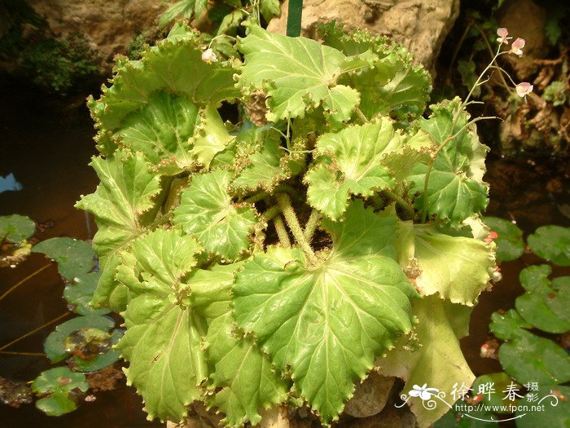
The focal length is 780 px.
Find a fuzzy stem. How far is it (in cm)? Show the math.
Pixel: (295, 226)
Opposite edges: (278, 193), (313, 262)
Size in the image = sqrt((313 - 278)**2 + (262 - 193)**2) = 77 px
Actual size ~ 7.6 cm
Distance from the camera = focal length * actual size / size in the image = 780 * 7.6 / 77 = 77.0 cm
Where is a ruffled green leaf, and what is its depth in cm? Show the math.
Pixel: (322, 315)
Opposite edges: (234, 308), (409, 319)
Size in the image = sqrt((409 - 234)**2 + (319 - 308)**2) = 175 px
Actual size ~ 15.3 cm
Distance from the camera = focal length * actual size / size in the image = 780 * 15.3 / 175 = 68.2 cm
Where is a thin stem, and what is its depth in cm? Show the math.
Pixel: (436, 156)
Opposite edges: (422, 222), (475, 117)
Size in the image = sqrt((475 - 422)**2 + (222 - 117)**2) = 118 px
Actual size ~ 11.4 cm
Distance from the camera = focal length * actual size / size in the image = 780 * 11.4 / 118 = 75.4 cm
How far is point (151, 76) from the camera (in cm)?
80.2
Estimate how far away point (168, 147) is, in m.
0.832
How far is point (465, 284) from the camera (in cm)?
74.0
